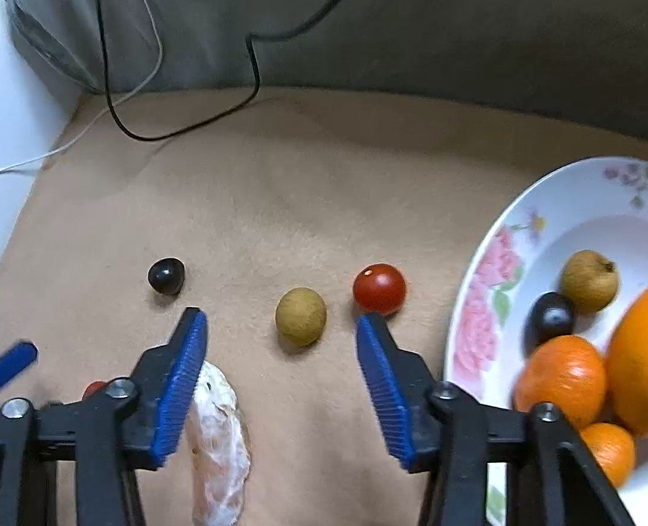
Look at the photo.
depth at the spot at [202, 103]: 27.9 centimetres
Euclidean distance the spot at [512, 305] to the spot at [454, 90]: 13.5 centimetres
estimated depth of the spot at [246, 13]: 19.1 centimetres
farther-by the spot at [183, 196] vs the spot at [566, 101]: 8.0 centimetres
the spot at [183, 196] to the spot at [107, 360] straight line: 12.9 centimetres
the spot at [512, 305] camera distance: 14.3 centimetres
